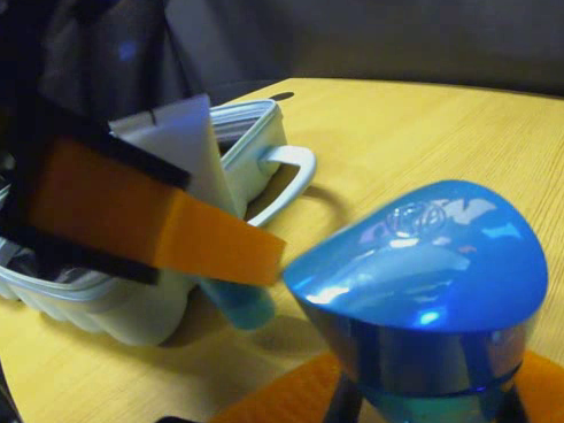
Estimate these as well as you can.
depth of the spot at [207, 358]	23cm.
d(the black cloth wall at [548, 7], the spot at [391, 59])	31cm.
lens-to-black cloth wall at [548, 7] distance	35cm.
front-most of the spot at [391, 59], the spot at [311, 37]	The spot at [391, 59].
